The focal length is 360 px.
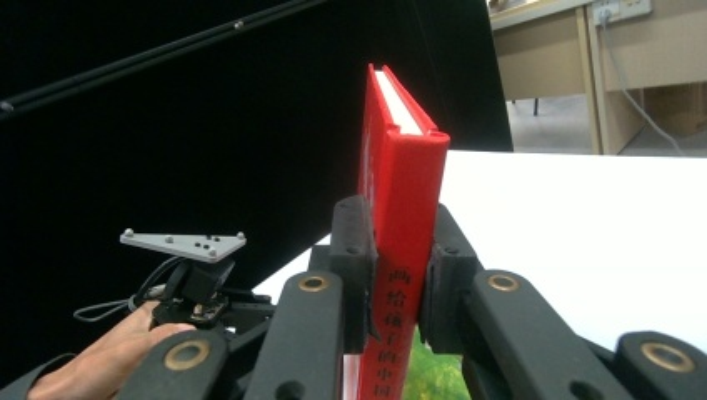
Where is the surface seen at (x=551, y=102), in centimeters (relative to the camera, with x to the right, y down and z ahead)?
(131.4, -64.7, 239.0)

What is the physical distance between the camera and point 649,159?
40.5cm

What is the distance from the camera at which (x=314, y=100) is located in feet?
4.21

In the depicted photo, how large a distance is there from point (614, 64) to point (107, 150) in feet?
5.63

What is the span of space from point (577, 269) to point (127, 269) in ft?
3.61

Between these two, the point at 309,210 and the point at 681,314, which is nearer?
the point at 681,314

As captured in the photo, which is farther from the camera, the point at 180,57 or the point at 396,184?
the point at 180,57

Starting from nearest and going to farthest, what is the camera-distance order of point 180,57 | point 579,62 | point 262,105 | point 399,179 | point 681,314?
point 399,179 < point 681,314 < point 180,57 < point 262,105 < point 579,62

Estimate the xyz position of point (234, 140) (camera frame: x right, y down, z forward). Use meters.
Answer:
(-0.375, -0.187, 1.145)

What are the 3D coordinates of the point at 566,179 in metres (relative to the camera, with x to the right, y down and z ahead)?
(0.256, -0.025, 0.433)

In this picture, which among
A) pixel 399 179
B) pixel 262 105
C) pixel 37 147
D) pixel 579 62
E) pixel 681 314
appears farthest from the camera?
pixel 579 62

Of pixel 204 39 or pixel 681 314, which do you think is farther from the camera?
pixel 204 39

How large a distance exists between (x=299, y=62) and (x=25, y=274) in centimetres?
97.4

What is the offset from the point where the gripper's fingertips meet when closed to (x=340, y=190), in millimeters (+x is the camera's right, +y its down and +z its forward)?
(-55, -42, 1280)

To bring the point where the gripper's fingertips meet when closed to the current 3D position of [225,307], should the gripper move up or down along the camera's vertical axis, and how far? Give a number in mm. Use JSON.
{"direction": "down", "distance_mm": 85}

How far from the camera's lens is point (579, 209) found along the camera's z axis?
1.237 feet

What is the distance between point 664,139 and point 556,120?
612 millimetres

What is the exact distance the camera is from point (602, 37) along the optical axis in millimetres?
1319

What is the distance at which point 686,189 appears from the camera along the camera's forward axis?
0.34 metres

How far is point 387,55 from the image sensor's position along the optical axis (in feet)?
4.71

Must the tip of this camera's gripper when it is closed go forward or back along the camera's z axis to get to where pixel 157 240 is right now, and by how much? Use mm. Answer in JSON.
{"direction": "forward", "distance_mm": 160}

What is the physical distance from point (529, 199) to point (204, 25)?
1047 millimetres

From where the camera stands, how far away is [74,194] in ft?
3.08

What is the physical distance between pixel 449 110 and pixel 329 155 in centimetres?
55.8

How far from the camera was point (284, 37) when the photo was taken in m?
1.20

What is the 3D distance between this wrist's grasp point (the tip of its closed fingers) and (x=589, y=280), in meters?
0.27

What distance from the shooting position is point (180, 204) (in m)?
1.08
